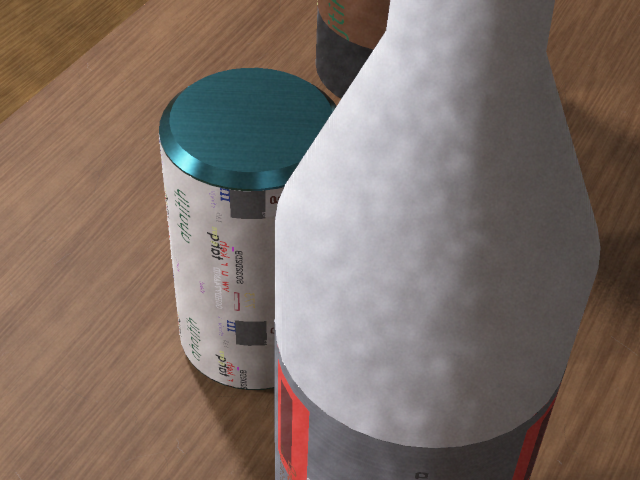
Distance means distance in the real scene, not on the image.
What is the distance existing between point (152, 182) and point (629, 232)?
0.775ft

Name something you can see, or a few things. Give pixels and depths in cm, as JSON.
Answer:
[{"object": "can", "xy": [232, 211], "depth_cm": 36.0}]

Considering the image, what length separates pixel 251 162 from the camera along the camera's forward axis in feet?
1.165

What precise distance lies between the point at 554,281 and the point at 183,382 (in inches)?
9.78

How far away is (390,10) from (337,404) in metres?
0.094

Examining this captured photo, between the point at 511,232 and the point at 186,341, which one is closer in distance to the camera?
the point at 511,232

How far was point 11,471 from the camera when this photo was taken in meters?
0.408

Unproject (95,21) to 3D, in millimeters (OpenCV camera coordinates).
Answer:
(-479, -466, 2238)

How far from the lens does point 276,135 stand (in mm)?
365

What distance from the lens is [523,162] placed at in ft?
0.679

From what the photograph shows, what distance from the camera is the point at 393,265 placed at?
215 mm

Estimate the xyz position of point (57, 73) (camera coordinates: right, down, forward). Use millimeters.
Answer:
(-528, -335, 2109)

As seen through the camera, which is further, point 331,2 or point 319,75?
point 319,75

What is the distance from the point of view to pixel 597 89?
589mm

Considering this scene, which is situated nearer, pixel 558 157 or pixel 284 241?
pixel 558 157

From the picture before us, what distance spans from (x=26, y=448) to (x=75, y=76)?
0.792ft

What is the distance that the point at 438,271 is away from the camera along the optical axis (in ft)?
0.698

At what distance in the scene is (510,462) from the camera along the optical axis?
0.263 m
